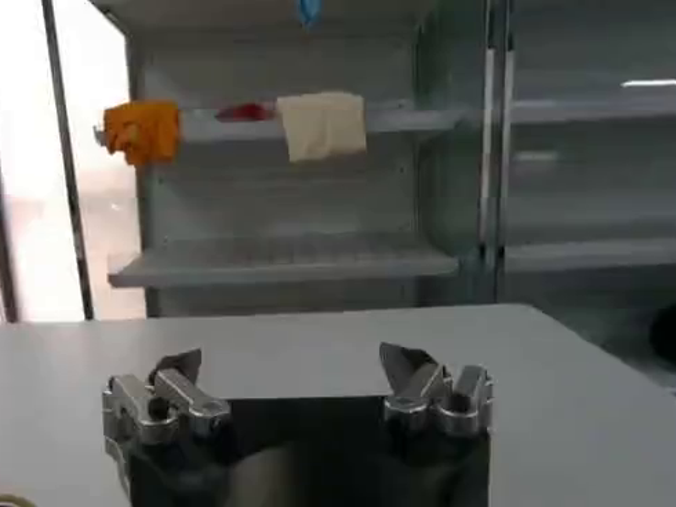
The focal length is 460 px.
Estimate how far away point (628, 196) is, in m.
1.45
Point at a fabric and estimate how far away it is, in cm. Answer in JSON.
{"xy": [322, 116], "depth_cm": 109.3}
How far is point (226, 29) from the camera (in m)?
1.38
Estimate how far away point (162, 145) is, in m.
1.10
